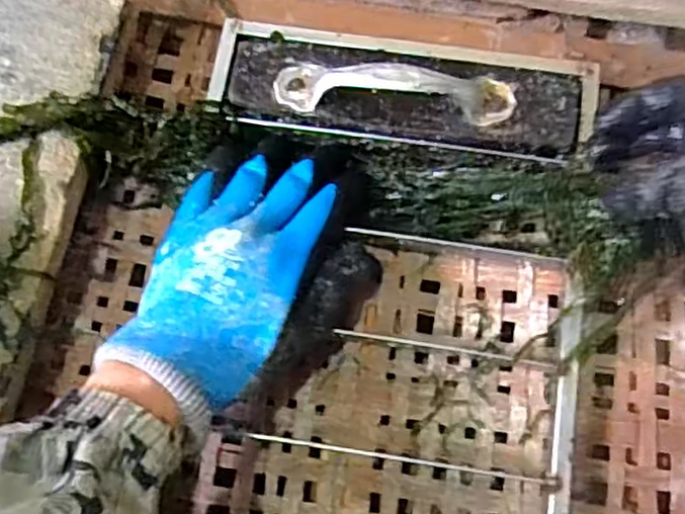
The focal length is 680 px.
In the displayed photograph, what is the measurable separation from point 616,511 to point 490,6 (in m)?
0.34

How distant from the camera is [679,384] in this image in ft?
1.28

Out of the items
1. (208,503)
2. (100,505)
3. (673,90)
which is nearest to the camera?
(100,505)

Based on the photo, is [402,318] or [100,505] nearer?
[100,505]

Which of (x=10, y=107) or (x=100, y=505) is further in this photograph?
(x=10, y=107)

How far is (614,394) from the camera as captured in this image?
0.39 m

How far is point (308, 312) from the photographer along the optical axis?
37.7 centimetres

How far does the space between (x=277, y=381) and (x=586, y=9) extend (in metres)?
0.32

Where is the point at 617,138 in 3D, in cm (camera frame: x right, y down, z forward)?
(16.1, -7.0, 39.2)

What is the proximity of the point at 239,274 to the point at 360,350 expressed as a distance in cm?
9.8

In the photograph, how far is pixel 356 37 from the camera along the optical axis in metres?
0.45

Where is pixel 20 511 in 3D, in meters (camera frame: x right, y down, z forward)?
(-0.116, 0.092, 0.252)

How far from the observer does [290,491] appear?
39.7 centimetres

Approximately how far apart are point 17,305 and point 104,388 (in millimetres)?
99

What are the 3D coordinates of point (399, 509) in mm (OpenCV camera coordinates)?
(33, 145, 390)

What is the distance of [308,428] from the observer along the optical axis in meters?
0.41

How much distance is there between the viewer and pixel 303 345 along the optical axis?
0.38m

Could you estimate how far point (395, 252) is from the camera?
43.3 centimetres

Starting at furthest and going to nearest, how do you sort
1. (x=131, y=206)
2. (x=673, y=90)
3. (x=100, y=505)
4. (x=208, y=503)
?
(x=131, y=206), (x=208, y=503), (x=673, y=90), (x=100, y=505)

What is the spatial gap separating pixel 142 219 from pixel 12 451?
185 millimetres

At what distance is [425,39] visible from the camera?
45.7cm

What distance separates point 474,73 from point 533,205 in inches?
3.70
